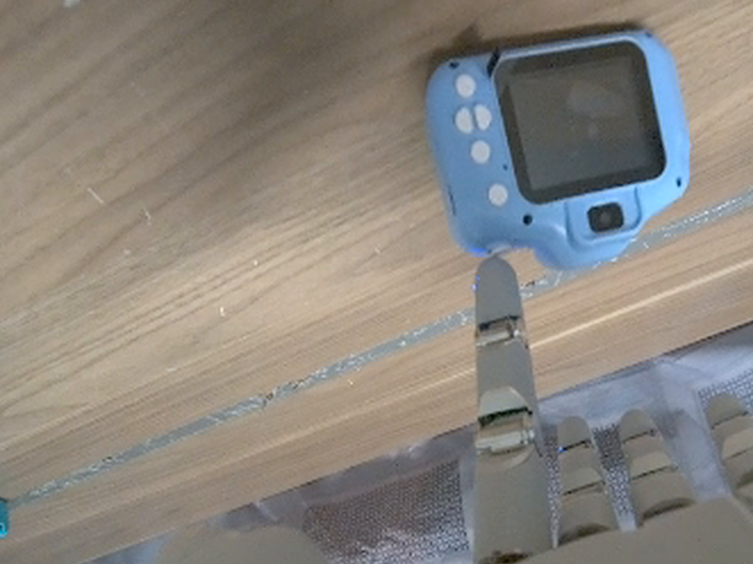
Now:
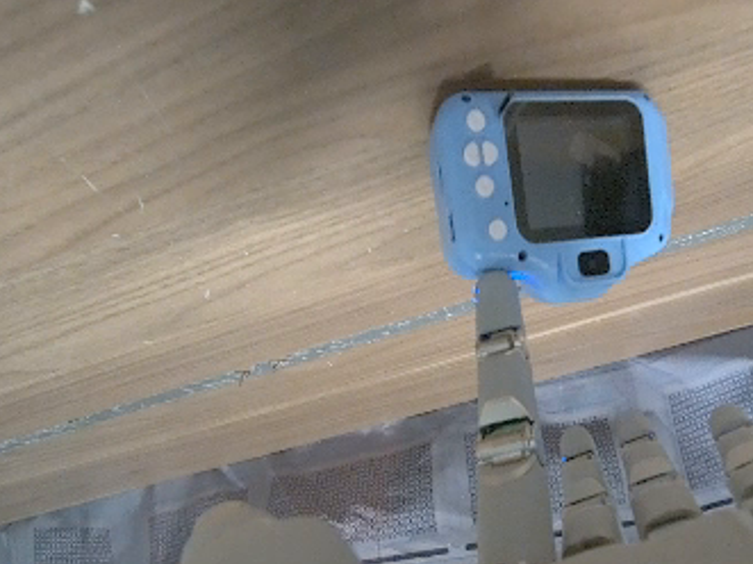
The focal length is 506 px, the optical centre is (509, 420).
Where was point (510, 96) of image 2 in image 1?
[499, 54]
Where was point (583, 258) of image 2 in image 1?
[593, 213]
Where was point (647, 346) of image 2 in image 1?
[671, 343]
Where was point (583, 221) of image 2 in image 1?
[590, 173]
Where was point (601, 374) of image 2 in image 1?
[626, 376]
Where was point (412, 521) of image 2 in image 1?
[444, 541]
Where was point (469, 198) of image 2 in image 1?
[466, 166]
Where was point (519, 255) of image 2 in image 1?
[524, 219]
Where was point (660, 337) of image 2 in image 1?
[684, 331]
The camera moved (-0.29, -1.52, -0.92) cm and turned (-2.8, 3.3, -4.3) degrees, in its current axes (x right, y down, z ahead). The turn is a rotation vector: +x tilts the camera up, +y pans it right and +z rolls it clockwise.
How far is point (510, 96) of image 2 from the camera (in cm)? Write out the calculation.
Match in image 1: (499, 54)
Lens distortion: small, but non-square pixels can throw off triangulation
Depth ≈ 14.8 cm
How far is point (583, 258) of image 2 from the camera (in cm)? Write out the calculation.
Match in image 1: (593, 213)
Lens distortion: small, but non-square pixels can throw off triangulation
Depth ≈ 15.7 cm
